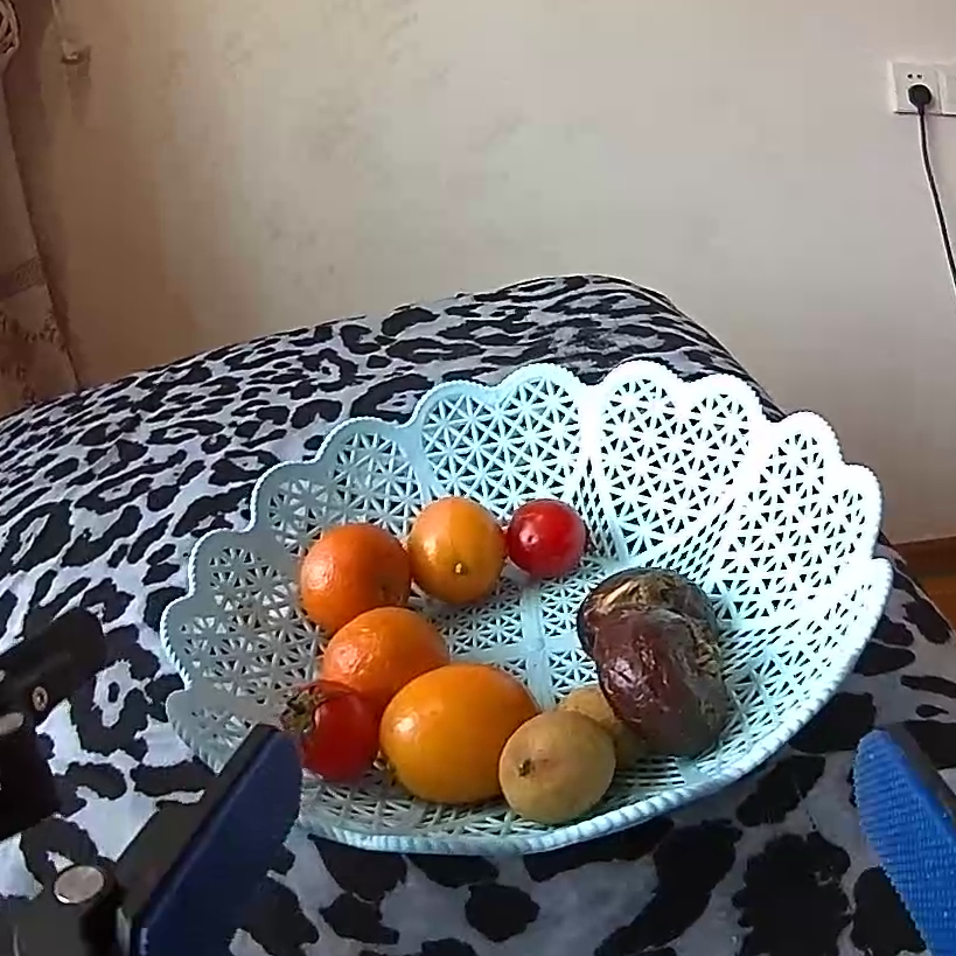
Q: the small red tomato at column 543, row 531, width
[A] 2.3 inches
[B] 1.1 inches
[C] 0.6 inches
A: B
Q: What's the 3D distance the small red tomato at column 543, row 531 to the light blue lattice basket at column 679, row 473?
[A] 7.9 inches
[B] 2.3 inches
[C] 5.2 inches
[D] 3.5 inches
A: B
